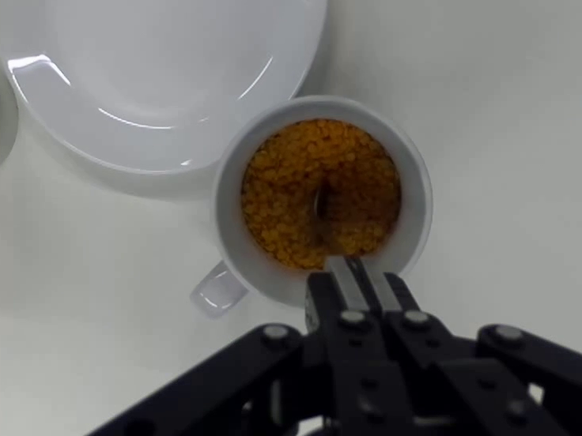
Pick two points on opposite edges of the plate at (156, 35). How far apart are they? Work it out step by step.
Real size ~ 18.3 cm
Edge pixels: (3, 58), (312, 58)
Size in pixels = 312 - 3 = 309 px
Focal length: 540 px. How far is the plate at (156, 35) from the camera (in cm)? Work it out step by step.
Depth = focal length * real size / size in pixels = 540 * 18.3 / 309 = 32.0 cm
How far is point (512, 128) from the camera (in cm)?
29.2
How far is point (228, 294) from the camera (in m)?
0.315
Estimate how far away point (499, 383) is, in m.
0.094
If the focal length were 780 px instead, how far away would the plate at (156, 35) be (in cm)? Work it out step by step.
Depth = focal length * real size / size in pixels = 780 * 18.3 / 309 = 46.2 cm
